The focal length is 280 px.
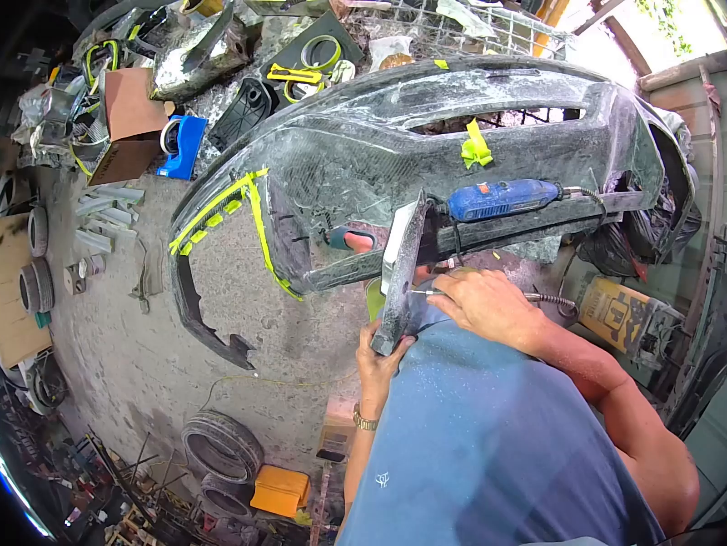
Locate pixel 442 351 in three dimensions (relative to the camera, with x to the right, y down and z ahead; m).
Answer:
(0.103, 0.104, 0.349)

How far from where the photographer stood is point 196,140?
542 millimetres

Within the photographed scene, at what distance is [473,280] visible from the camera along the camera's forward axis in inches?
11.84

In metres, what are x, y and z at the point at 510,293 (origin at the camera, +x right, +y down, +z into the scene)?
(0.169, 0.024, 0.289)

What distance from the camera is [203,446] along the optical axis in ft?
5.99

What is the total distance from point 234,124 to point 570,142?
68.4 centimetres

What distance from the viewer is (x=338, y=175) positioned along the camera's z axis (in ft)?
1.36

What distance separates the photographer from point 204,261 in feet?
4.87

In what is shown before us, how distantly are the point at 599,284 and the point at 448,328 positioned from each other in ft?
4.70

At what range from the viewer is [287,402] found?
1.66m

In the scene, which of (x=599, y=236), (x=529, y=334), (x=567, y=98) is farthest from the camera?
(x=599, y=236)

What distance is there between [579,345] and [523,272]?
122.7 centimetres

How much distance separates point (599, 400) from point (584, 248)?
1.35 m

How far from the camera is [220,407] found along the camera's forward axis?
1.76 metres

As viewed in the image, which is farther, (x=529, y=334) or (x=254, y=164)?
(x=254, y=164)

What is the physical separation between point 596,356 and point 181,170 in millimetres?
865

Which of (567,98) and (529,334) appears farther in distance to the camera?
(567,98)

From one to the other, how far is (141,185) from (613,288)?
3.02 m

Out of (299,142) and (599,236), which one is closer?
(299,142)

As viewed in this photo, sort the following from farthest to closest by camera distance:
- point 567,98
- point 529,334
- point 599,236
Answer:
point 599,236, point 567,98, point 529,334

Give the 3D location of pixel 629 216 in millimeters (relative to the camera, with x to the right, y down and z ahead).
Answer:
(1319, -282, 892)

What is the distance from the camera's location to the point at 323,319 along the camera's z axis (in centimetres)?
147.5

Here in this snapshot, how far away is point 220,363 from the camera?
66.11 inches
